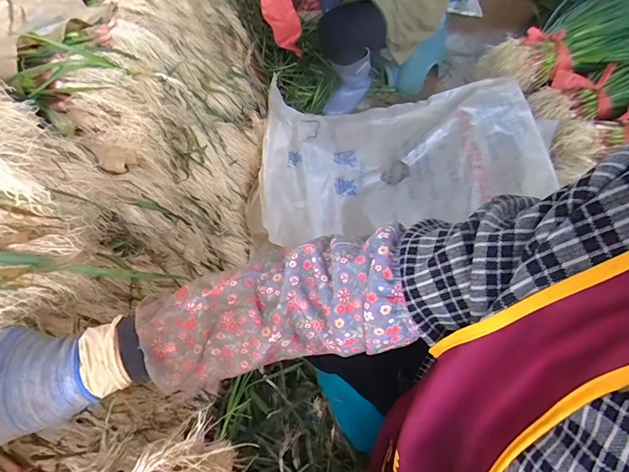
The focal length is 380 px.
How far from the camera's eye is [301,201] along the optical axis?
43.40 inches

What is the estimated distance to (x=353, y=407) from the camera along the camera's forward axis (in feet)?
2.104

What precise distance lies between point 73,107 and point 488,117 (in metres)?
1.097

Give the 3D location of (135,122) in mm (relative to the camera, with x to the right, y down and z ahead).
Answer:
(-309, -196, 661)

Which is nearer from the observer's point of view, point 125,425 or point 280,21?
point 125,425

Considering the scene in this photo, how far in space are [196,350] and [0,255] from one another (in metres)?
0.235

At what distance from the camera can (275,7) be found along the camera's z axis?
4.058ft

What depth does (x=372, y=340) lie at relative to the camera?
0.308 metres

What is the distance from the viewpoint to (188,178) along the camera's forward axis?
0.804 meters

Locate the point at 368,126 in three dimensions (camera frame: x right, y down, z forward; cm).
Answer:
(18.4, -37.1, 128.8)

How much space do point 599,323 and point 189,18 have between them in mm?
1133

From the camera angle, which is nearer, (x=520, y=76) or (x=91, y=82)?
(x=91, y=82)

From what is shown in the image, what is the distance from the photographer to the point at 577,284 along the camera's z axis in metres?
0.192

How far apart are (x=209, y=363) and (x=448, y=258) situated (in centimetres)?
24.4

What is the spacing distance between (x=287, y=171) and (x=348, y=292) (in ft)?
2.812

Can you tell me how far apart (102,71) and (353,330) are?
0.613 metres

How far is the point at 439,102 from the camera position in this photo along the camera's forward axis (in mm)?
1286

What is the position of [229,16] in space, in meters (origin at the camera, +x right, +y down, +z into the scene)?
(-0.290, -0.752, 1.303)

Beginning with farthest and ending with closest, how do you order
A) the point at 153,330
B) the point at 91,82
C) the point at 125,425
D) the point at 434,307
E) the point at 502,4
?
the point at 502,4, the point at 91,82, the point at 125,425, the point at 153,330, the point at 434,307

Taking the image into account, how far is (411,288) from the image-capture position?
0.899ft

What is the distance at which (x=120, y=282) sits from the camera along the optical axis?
58.5cm

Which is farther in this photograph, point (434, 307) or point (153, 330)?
point (153, 330)

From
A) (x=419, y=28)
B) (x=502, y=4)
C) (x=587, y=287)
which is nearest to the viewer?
(x=587, y=287)
